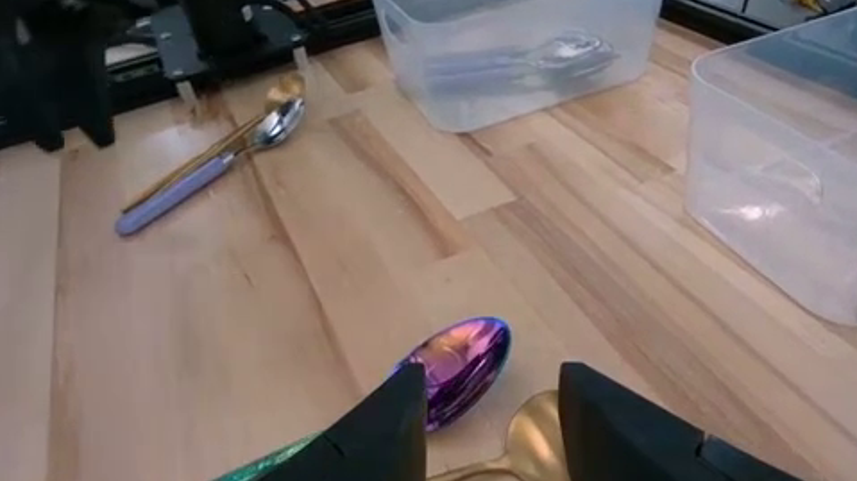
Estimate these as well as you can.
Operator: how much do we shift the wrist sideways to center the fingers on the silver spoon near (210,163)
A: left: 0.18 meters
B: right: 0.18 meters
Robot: A: left: 0.18 meters
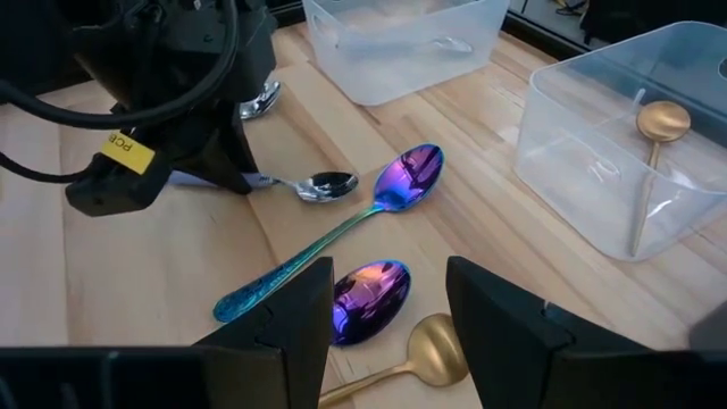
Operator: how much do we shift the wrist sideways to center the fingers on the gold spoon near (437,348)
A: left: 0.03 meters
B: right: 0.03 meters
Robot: B: right: 0.03 meters
